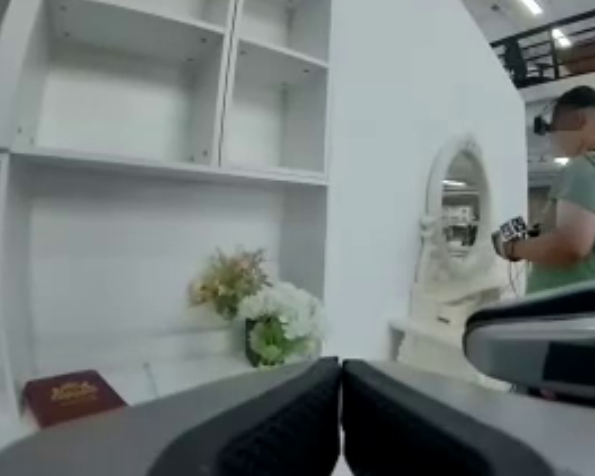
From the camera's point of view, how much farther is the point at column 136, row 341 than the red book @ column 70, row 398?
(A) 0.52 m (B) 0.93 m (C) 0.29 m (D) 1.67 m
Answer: (C) 0.29 m
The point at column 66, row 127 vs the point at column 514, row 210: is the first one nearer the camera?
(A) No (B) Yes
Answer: (B) Yes
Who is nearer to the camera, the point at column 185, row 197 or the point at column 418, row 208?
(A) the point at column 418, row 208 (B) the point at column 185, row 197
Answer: (B) the point at column 185, row 197
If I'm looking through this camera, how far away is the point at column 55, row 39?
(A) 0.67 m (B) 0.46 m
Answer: (A) 0.67 m
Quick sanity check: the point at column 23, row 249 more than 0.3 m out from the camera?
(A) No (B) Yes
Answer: (B) Yes
